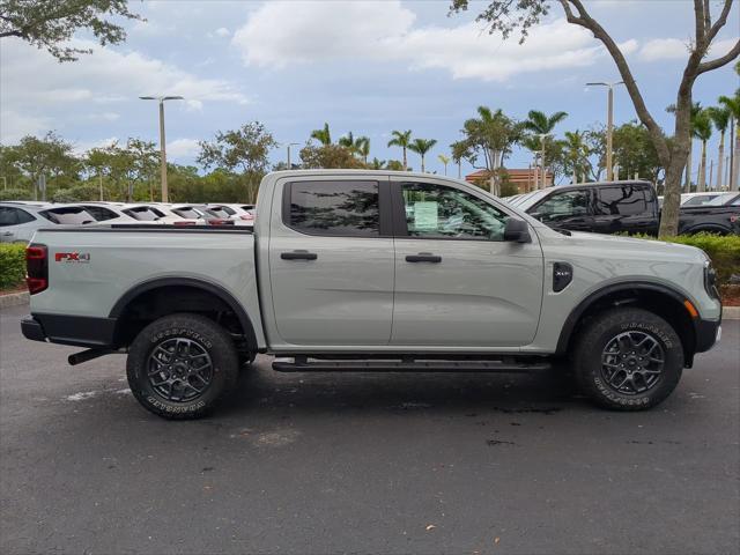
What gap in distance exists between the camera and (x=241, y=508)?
342cm

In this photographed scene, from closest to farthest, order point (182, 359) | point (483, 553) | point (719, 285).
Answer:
point (483, 553) < point (182, 359) < point (719, 285)

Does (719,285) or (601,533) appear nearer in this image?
(601,533)

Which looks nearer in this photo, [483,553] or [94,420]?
[483,553]

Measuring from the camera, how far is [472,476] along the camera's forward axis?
12.4ft

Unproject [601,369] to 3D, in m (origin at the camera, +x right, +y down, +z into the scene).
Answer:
(1.75, 0.69, 4.81)

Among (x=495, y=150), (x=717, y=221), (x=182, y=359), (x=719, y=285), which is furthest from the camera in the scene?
(x=495, y=150)

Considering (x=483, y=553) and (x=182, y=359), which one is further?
(x=182, y=359)

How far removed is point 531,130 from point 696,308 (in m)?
39.8

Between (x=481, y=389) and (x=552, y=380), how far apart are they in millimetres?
737

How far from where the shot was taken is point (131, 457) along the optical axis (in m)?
4.13

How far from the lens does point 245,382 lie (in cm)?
583

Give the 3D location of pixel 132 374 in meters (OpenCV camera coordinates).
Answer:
(-1.74, 0.71, 4.66)

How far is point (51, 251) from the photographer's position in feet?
15.4

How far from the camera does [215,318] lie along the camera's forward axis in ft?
16.6

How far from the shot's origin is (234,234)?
4.76m

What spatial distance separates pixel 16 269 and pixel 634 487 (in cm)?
1079

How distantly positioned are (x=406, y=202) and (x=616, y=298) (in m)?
1.78

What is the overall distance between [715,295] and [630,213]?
7164 millimetres

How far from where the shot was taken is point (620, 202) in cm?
1155

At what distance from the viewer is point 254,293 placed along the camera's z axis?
4.65 meters

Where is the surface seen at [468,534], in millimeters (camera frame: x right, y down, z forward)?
(485, 1262, 3127)

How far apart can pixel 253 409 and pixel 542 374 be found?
2765 mm
